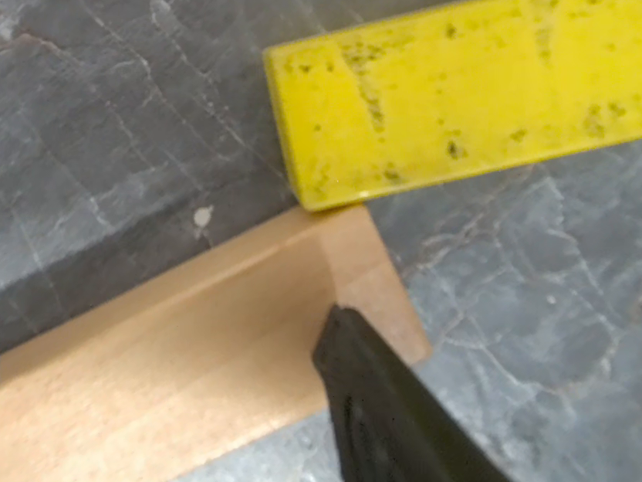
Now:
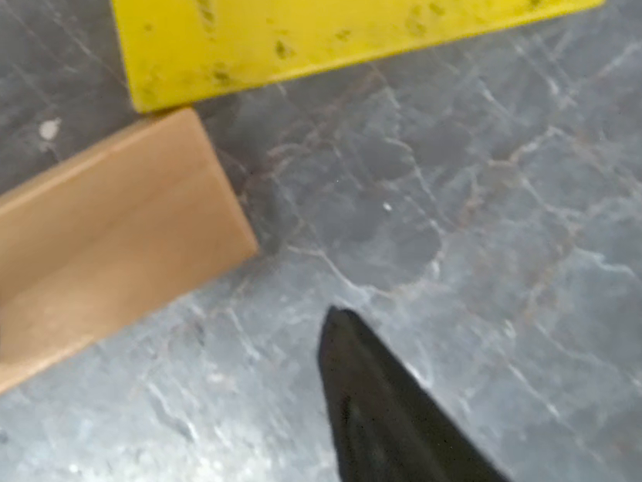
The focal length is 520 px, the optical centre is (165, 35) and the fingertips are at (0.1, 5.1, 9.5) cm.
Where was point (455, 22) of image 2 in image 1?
[636, 121]
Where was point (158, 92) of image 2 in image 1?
[328, 191]
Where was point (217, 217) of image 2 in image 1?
[392, 316]
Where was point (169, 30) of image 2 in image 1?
[338, 130]
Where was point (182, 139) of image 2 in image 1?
[354, 237]
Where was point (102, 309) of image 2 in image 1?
[271, 402]
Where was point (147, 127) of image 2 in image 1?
[315, 222]
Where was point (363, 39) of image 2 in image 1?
[539, 139]
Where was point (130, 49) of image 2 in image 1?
[299, 148]
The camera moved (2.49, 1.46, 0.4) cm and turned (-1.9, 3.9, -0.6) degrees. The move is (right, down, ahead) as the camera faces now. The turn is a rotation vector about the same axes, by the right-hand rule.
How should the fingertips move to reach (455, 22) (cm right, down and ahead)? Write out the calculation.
Match in image 1: (636, 121)
Lens distortion: small
Without the rotation = (636, 121) rotated by (1.9, -3.9, 0.6) degrees = (572, 104)
Disparity in x = 572 - 455 = 117 px
Pixels from centre = 572 - 165 = 407 px
Depth = (focal length * move right - pixels from centre * move ahead) / disparity = (520 * 2.49 - 407 * 0.4) / 117 = (1294.8 - 162.8) / 117 = 1132 / 117 = 9.7 cm
Right of the camera = (x - centre x) * depth / focal length = (455 - 165) * 9.7 / 520 = 5.4 cm
Down from the camera = (y - centre y) * depth / focal length = (22 - 35) * 9.7 / 520 = -0.2 cm
From the fingertips = (right, down, depth) - fingertips = (5.4, -0.2, 9.7) - (0.1, 5.1, 9.5) = (5.3, -5.3, 0.2) cm
Between the fingers? no
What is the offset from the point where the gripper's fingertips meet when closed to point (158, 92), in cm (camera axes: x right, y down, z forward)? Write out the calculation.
Match in image 1: (328, 191)
Lens distortion: small
Without the rotation = (328, 191) rotated by (1.9, -3.9, 0.6) degrees = (287, 171)
Disparity in x = 287 - 158 = 129 px
Pixels from centre = 287 - 165 = 122 px
Depth = (focal length * move right - pixels from centre * move ahead) / disparity = (520 * 2.49 - 122 * 0.4) / 129 = (1294.8 - 48.8) / 129 = 1246 / 129 = 9.7 cm
Right of the camera = (x - centre x) * depth / focal length = (158 - 165) * 9.7 / 520 = -0.1 cm
Down from the camera = (y - centre y) * depth / focal length = (92 - 35) * 9.7 / 520 = 1.1 cm
From the fingertips = (right, down, depth) - fingertips = (-0.1, 1.1, 9.7) - (0.1, 5.1, 9.5) = (-0.2, -4.0, 0.2) cm
Between the fingers? no
